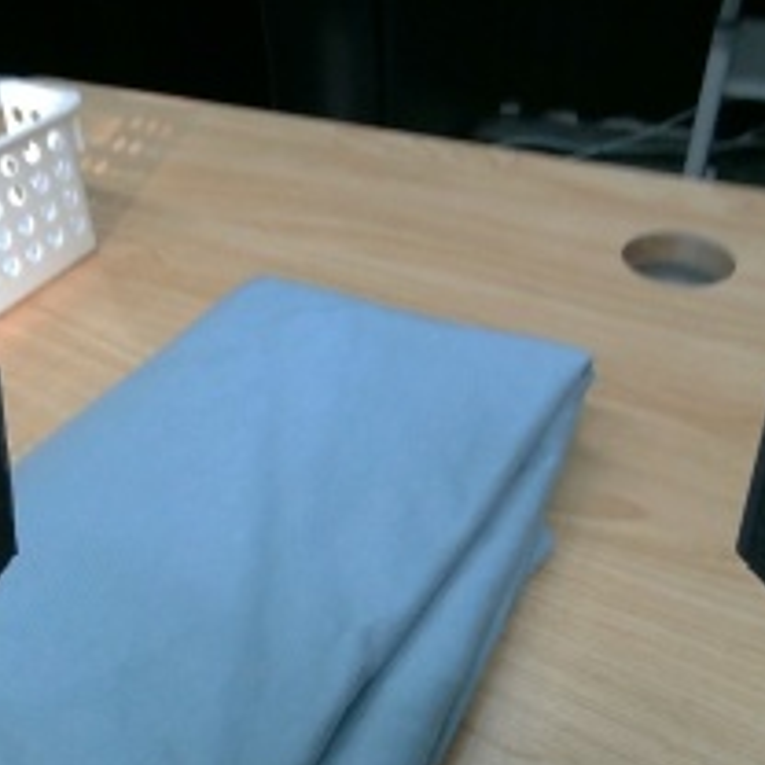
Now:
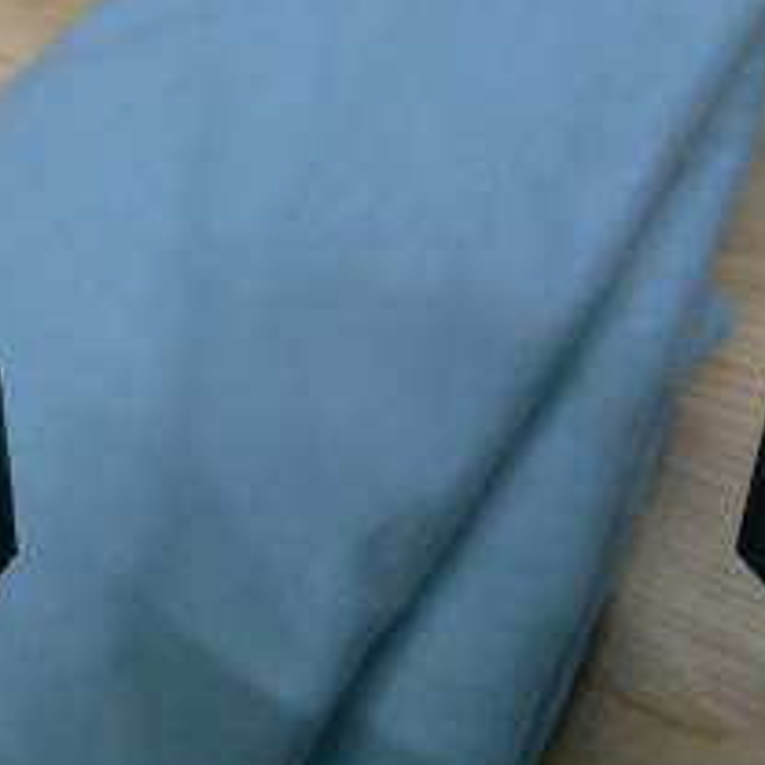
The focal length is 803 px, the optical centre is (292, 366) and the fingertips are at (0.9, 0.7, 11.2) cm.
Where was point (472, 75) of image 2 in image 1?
[418, 404]
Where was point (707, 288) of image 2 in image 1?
[540, 528]
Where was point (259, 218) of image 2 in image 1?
[301, 472]
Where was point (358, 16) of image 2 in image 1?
[355, 361]
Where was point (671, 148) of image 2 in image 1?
[518, 455]
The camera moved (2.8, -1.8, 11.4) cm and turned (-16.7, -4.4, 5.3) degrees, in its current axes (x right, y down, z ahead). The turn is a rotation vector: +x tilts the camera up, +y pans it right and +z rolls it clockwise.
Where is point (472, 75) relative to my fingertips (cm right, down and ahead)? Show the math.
Same point in image 1: (418, 404)
Lens distortion: small
Without the rotation = (418, 404) rotated by (16.7, 4.4, -5.3) degrees = (479, 149)
Disparity in y = 149 − 75 = 74 px
Pixels from centre = 149 − 366 = -217 px
Depth = (focal length × move down − pixels from centre × move ahead) / disparity = (803 × (-1.8) − (-217) × 11.4) / 74 = (-1445.4 − (-2473.8)) / 74 = 1028.4 / 74 = 13.9 cm
Right of the camera = (x − centre x) × depth / focal length = (472 − 292) × 13.9 / 803 = 3.1 cm
Down from the camera = (y − centre y) × depth / focal length = (75 − 366) × 13.9 / 803 = -5.0 cm
Offset = (right, down, depth) − fingertips = (3.1, -5.0, 13.9) − (0.9, 0.7, 11.2) = (2.2, -5.7, 2.7) cm
Between the fingers? no
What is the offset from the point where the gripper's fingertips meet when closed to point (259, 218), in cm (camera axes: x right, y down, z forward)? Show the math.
Same point in image 1: (301, 472)
Lens distortion: small
Without the rotation = (301, 472) rotated by (16.7, 4.4, -5.3) degrees = (362, 232)
Disparity in x = 362 − 259 = 103 px
Pixels from centre = 362 − 292 = 70 px
Depth = (focal length × move right − pixels from centre × move ahead) / disparity = (803 × 2.8 − 70 × 11.4) / 103 = (2248.4 − 798) / 103 = 1450.4 / 103 = 14.1 cm
Right of the camera = (x − centre x) × depth / focal length = (259 − 292) × 14.1 / 803 = -0.6 cm
Down from the camera = (y − centre y) × depth / focal length = (218 − 366) × 14.1 / 803 = -2.6 cm
Offset = (right, down, depth) − fingertips = (-0.6, -2.6, 14.1) − (0.9, 0.7, 11.2) = (-1.5, -3.3, 2.9) cm
Between the fingers? no
